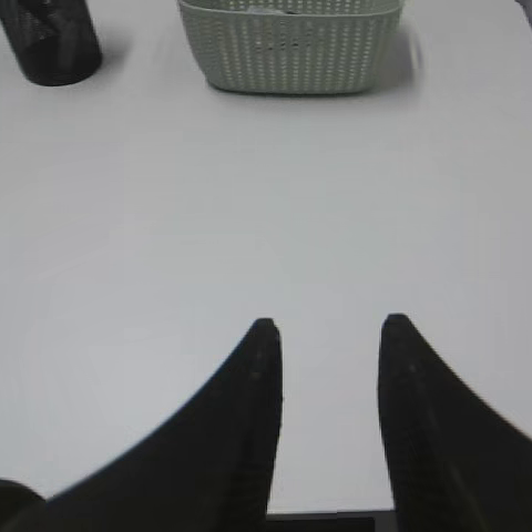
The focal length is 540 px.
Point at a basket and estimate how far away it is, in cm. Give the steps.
Position in the image: (288, 47)
Edges: (191, 47), (386, 47)
Span in the image = 386 - 191 = 195 px
Physical span: about 16.8 cm
Depth = focal length * physical span / span in the image = 540 * 16.8 / 195 = 46.5 cm
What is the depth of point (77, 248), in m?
0.39
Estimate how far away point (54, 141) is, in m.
0.46
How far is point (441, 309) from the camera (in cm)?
37.0
